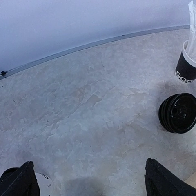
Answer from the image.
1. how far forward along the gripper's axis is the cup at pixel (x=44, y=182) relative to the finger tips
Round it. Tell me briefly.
Looks like 3 in.
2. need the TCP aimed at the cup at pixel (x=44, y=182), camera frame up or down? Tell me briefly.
Needs to go down.
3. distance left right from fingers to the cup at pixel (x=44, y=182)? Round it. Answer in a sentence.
It's 4 in to the left.
